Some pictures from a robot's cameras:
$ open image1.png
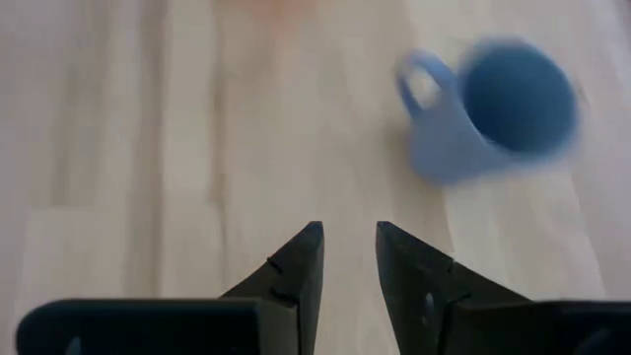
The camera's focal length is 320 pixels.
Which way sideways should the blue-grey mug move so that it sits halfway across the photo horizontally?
left

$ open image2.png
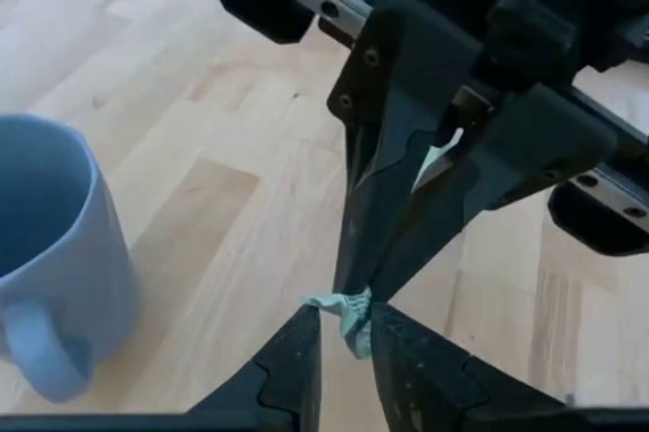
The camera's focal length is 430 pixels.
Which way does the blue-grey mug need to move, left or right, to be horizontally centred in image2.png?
right

